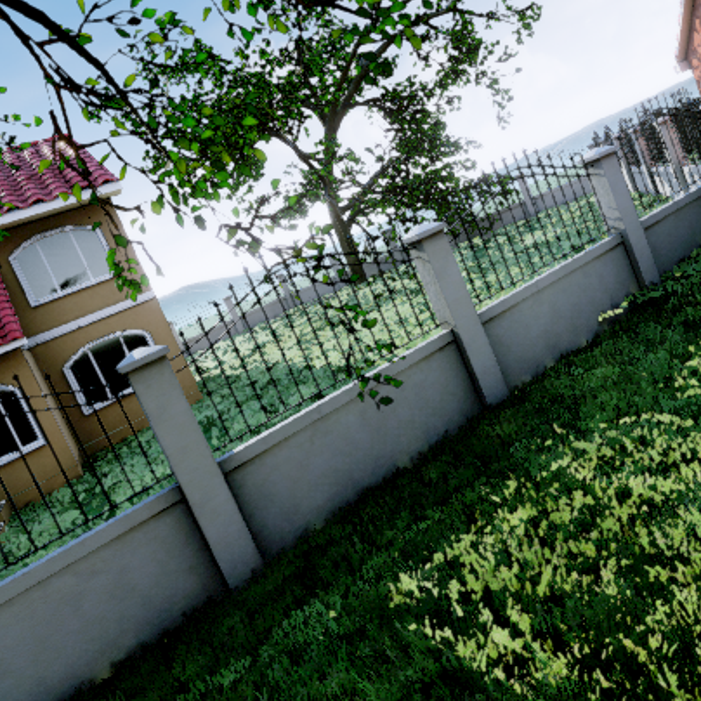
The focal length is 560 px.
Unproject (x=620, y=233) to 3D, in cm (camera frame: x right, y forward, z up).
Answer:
(433, 855, 190)

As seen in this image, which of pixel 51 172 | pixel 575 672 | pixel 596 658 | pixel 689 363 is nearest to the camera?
pixel 575 672

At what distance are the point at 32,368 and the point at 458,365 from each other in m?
9.87

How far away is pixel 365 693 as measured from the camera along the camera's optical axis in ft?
12.3

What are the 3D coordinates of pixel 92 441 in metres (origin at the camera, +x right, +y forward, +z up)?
(-6.52, 14.78, -2.22)

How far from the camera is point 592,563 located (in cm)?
399

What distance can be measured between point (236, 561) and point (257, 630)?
3.06 ft

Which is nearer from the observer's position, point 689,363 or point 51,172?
point 689,363

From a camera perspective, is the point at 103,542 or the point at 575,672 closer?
the point at 575,672

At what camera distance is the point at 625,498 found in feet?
14.0

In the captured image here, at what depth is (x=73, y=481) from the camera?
12.7m

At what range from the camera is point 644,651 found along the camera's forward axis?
3272mm

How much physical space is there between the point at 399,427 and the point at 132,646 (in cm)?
343

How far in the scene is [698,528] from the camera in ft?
12.7

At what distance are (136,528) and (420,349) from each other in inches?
143

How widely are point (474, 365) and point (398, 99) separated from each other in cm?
2543

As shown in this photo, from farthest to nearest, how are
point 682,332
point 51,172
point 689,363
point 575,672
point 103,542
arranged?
1. point 51,172
2. point 682,332
3. point 689,363
4. point 103,542
5. point 575,672

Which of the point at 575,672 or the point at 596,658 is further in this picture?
the point at 596,658

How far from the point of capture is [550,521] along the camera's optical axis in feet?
14.5

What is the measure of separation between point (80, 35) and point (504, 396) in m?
6.06

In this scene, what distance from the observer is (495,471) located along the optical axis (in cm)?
570

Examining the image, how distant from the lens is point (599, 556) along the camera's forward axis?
4019 mm

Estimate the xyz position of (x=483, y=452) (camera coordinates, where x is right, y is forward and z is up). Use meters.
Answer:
(1.48, 6.25, -1.09)
